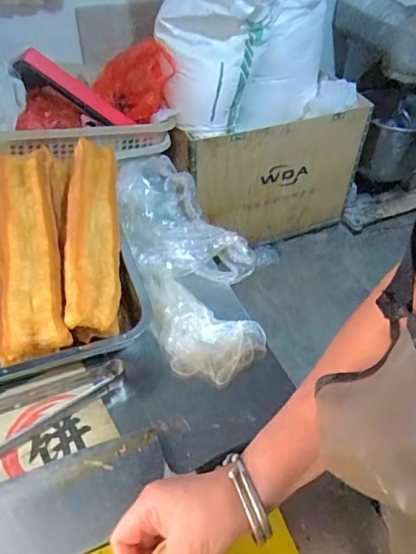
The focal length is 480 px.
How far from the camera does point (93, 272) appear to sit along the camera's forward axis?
0.534 m

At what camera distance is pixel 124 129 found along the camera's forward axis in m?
1.301

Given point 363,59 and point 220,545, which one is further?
point 363,59

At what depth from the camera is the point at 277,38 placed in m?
1.417

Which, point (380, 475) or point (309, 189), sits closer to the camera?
point (380, 475)

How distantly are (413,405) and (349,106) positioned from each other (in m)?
1.540

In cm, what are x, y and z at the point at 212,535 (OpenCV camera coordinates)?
(0.4, 17.8, 34.3)

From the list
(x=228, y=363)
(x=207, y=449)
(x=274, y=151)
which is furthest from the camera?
(x=274, y=151)

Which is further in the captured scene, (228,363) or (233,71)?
(233,71)

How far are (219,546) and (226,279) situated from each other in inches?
13.58

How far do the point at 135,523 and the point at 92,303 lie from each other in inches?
8.95

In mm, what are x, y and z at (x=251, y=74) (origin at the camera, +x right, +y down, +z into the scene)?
(132, -612, 1415)

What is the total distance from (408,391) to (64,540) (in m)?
0.321

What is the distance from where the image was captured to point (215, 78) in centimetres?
132.7

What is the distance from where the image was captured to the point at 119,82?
135.5cm

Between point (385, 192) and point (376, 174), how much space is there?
0.359 ft

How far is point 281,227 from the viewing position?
179.1 centimetres

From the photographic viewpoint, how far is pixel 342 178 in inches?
69.97

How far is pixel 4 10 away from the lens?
116.3 centimetres

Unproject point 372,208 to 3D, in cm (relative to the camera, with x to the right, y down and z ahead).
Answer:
(69.4, -28.8, 197.3)

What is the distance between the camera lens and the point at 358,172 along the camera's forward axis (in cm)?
189.1

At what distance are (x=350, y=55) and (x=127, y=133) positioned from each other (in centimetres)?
101.3

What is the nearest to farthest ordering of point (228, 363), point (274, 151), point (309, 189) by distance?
point (228, 363) < point (274, 151) < point (309, 189)
